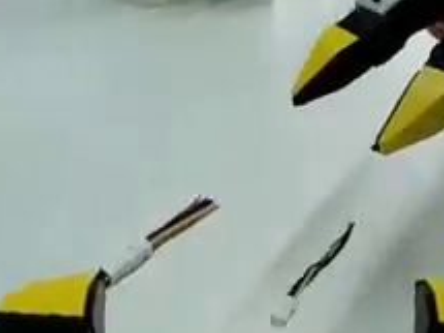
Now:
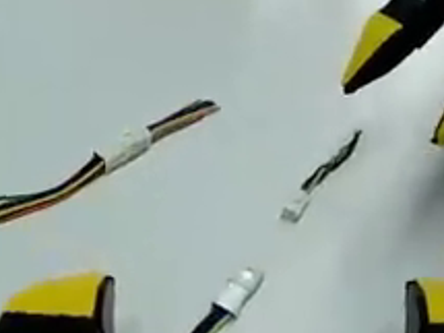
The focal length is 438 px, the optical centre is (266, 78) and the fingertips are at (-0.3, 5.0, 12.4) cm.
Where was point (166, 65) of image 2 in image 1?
[178, 133]
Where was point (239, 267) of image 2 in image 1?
out of view
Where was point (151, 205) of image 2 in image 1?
[150, 318]
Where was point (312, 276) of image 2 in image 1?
out of view
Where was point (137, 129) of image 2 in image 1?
[139, 240]
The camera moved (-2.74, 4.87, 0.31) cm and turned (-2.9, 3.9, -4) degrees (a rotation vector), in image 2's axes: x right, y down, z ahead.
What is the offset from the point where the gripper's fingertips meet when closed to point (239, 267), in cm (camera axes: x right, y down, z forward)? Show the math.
Same point in image 1: out of view, so can't triangulate
Estimated depth ≈ 17.0 cm
Right of the camera ≈ -1.1 cm
Down from the camera ≈ 7.9 cm
Offset = (right, down, depth) - fingertips = (-1.1, 7.9, 17.0) - (-0.3, 5.0, 12.4) = (-0.8, 2.9, 4.6) cm
Would the fingertips close on that exact spot? no
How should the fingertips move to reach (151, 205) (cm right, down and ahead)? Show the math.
Same point in image 1: (150, 318)
Lens distortion: too large to triangulate
Estimated depth ≈ 19.4 cm
Right of the camera ≈ -5.4 cm
Down from the camera ≈ 6.0 cm
Offset = (right, down, depth) - fingertips = (-5.4, 6.0, 19.4) - (-0.3, 5.0, 12.4) = (-5.1, 1.0, 7.0) cm
Would the fingertips close on that exact spot? no
